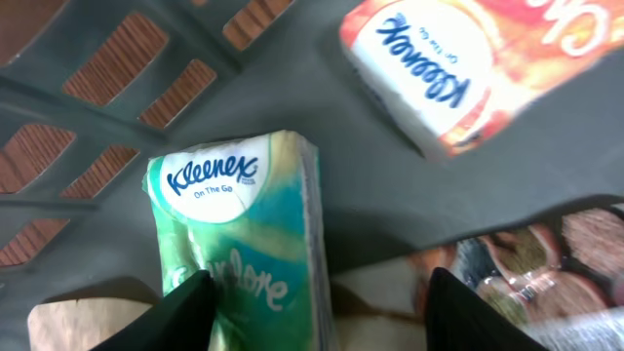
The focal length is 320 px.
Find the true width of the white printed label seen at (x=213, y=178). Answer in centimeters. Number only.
2.1
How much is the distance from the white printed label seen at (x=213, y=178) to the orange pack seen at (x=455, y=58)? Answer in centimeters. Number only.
7.0
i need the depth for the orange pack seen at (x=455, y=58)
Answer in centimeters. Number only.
8.0
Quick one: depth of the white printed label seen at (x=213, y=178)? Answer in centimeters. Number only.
8.5
